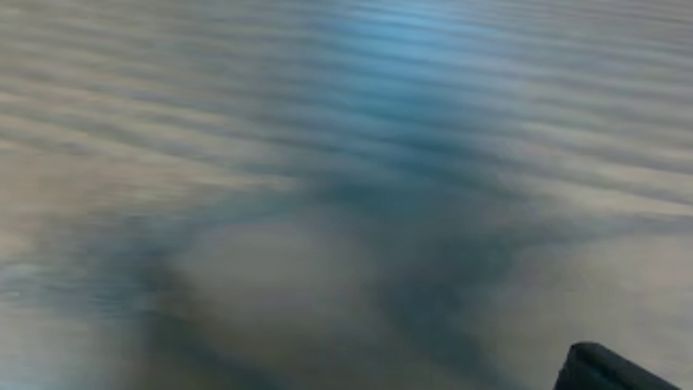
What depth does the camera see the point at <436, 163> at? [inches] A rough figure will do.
9 in

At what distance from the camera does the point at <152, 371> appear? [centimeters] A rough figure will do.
19 cm

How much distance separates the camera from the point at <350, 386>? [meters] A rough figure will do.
0.19 m

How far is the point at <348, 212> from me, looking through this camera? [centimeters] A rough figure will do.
21 cm

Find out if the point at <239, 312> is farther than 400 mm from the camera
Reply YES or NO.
NO

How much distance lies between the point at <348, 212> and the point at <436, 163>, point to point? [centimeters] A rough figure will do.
3 cm

